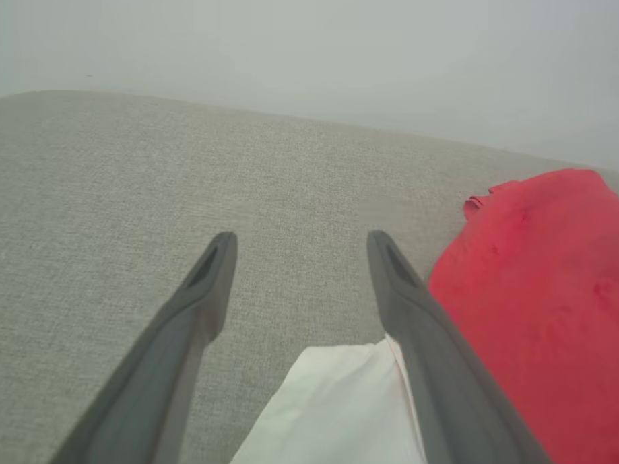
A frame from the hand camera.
Estimate depth: point (531, 287). In inches, please.
=> Point (531, 287) appears at a camera distance of 7.5 in.
Tell me the distance between point (375, 40) and point (52, 210). In inches, please.
=> distance from point (375, 40) to point (52, 210) is roughly 18.7 in
Between point (185, 331) and point (124, 244), which is at greater depth?
=> As for point (185, 331) and point (124, 244), the farther away is point (124, 244).
depth of point (52, 210)
In inches, please.
=> Relative to the camera, point (52, 210) sits at a depth of 9.3 in.
